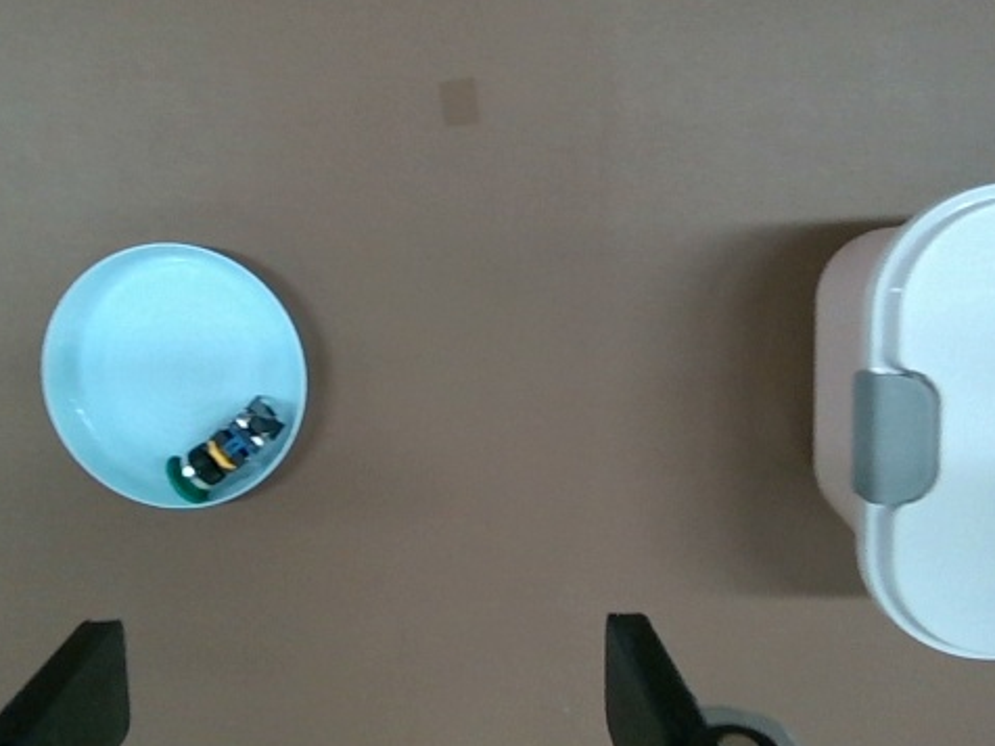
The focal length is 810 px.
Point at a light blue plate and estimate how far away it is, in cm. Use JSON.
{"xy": [168, 335], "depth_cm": 56.8}
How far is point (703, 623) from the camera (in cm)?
55.8
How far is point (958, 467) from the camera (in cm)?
38.1
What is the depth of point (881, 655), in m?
0.550
